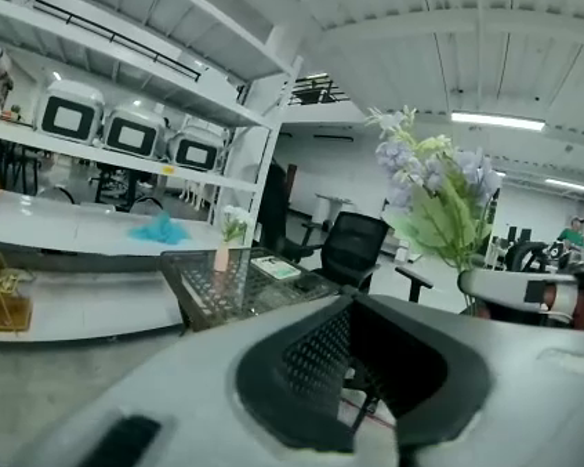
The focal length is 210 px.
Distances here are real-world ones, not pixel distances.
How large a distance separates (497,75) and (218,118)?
295.6 cm

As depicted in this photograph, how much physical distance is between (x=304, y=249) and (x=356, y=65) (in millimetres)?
2492

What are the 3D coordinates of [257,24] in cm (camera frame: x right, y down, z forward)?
(-53.9, -222.2, 165.7)

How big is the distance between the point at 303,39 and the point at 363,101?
5.073 feet

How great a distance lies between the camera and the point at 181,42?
109.6 centimetres

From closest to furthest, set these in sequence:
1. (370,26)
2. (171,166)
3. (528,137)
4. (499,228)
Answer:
(171,166), (370,26), (528,137), (499,228)

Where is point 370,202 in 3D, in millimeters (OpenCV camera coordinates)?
(1754, -678, 4426)

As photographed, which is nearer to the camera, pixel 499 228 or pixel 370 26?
pixel 370 26

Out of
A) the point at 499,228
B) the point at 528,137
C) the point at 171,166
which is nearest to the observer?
the point at 171,166

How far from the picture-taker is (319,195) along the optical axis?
5.131 m

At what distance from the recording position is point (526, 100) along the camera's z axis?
3.919 feet

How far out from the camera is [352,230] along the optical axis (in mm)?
1707

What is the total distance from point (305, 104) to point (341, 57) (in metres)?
2.535

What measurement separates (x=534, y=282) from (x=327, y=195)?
5.110 meters

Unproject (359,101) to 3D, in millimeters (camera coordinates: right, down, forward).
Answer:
(1001, -2103, 2778)

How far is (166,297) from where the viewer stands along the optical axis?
4.566 ft

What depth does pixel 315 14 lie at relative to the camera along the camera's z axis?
1474 millimetres

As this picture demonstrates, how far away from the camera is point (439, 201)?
0.530ft

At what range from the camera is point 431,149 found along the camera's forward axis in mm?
157

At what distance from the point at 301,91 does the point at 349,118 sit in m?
2.034

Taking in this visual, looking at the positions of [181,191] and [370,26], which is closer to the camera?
[370,26]

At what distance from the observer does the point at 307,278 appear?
105.2 centimetres

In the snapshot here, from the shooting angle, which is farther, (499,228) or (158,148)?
(499,228)
